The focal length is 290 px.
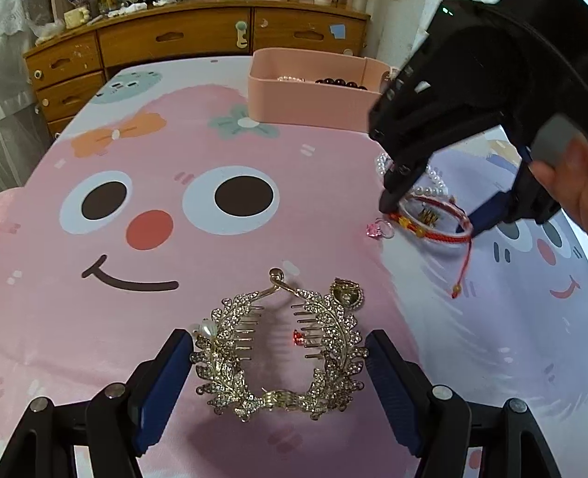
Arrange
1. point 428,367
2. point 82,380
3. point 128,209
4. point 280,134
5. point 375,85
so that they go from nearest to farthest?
point 82,380 → point 428,367 → point 128,209 → point 280,134 → point 375,85

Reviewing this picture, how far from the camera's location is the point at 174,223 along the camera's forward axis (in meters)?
0.180

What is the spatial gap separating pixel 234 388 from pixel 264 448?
0.039m

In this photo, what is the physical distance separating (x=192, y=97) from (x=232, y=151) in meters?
0.132

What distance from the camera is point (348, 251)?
18.2cm

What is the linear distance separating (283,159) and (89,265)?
169 millimetres

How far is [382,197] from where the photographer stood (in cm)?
18.5

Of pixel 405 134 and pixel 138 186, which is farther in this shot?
pixel 138 186

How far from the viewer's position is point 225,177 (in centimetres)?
21.2

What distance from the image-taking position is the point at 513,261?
199 millimetres

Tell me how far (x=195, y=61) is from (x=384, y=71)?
0.294m

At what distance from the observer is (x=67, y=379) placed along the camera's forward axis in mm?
107

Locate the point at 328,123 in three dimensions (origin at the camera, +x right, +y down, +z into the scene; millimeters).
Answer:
(35, -115, 269)

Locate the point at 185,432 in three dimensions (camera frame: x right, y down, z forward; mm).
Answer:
(-51, 92, 106)

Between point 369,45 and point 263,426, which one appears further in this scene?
point 369,45

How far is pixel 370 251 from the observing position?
0.602 ft

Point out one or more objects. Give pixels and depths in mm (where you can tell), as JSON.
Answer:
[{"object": "small pink ring", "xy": [378, 229]}, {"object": "gold rhinestone leaf-shaped hair comb", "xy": [282, 355], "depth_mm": 137}]

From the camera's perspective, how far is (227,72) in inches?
13.87
